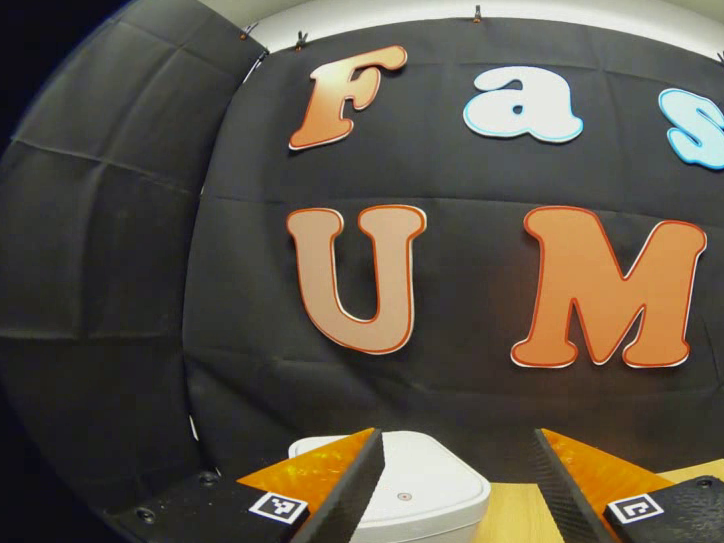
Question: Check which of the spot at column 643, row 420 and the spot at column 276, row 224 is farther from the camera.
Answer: The spot at column 276, row 224

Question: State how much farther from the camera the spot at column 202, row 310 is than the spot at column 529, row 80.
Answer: 242 mm

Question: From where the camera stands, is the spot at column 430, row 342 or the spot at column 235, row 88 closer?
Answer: The spot at column 430, row 342

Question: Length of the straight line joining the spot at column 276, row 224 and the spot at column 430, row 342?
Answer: 459 mm

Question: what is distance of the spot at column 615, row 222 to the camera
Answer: 421 mm

